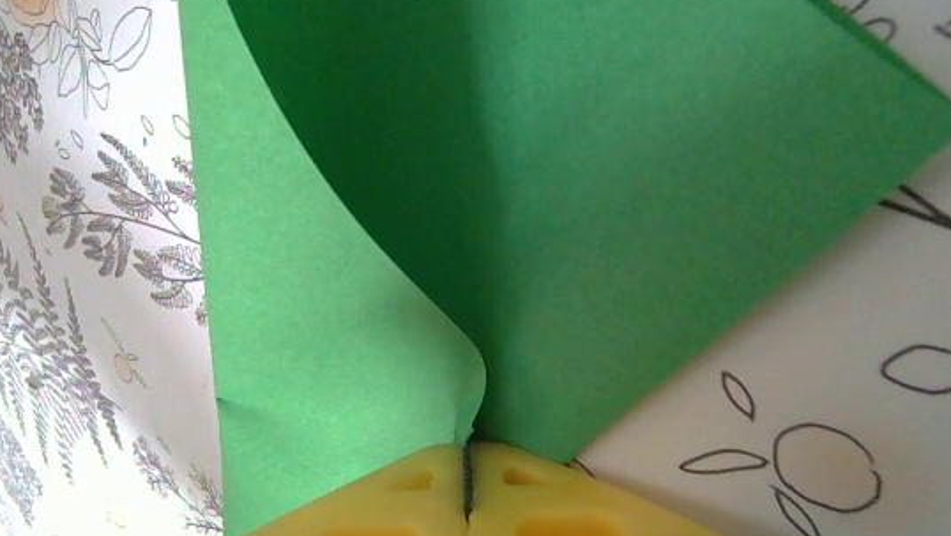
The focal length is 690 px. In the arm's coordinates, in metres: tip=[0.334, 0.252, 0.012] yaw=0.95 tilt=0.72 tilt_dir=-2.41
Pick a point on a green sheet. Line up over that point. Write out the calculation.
Green sheet: at (559, 144)
Spot straight below the gripper: (476, 470)
Gap right in the picture ~ 0.014 m
Gap up in the picture ~ 0.047 m
Picture right, in the arm's axes = (cos(yaw), sin(yaw)) = (cos(0.95), sin(0.95)) = (0.582, 0.813)
Picture up, in the arm's axes = (-sin(yaw), cos(yaw)) = (-0.813, 0.582)
Move = gap right * picture right + gap up * picture up = 0.014 * (0.582, 0.813) + 0.047 * (-0.813, 0.582) = (-0.030, 0.039) m
Goal = tip + move = (0.334, 0.252) + (-0.030, 0.039) = (0.304, 0.291) m
Length of the move = sqrt((-0.030)**2 + 0.039**2) = 0.049 m
Lined up to begin with (within 0.02 m)? 0.049 >= 0.02, so no
